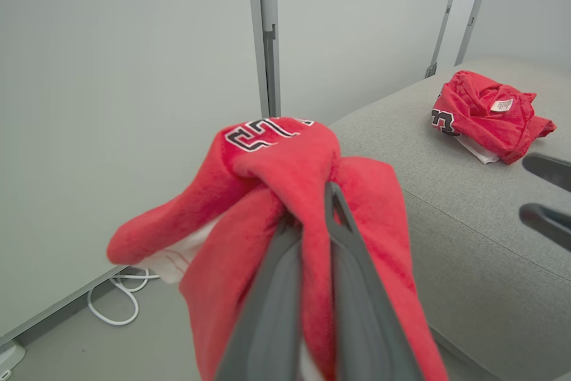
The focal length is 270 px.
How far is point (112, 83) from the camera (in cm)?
44.6
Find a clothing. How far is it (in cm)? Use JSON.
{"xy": [482, 110], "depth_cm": 44.4}
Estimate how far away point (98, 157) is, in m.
0.477
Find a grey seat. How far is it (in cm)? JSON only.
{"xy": [520, 306], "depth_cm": 33.7}
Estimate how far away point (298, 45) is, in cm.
72.4
